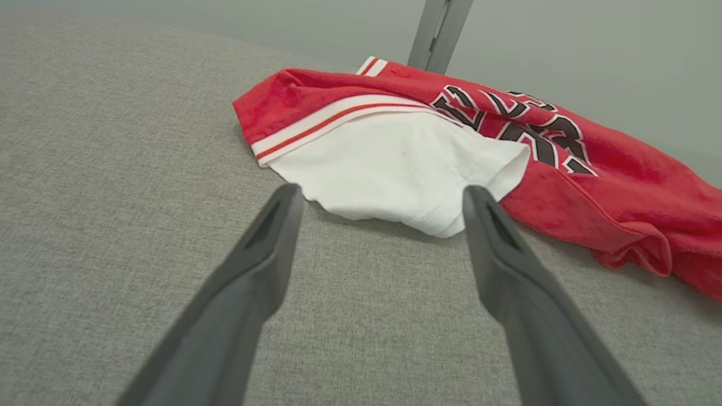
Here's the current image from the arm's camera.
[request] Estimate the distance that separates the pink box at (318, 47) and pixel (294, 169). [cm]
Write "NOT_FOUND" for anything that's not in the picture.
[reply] NOT_FOUND
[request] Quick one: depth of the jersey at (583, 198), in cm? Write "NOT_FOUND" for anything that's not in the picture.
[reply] 23.9
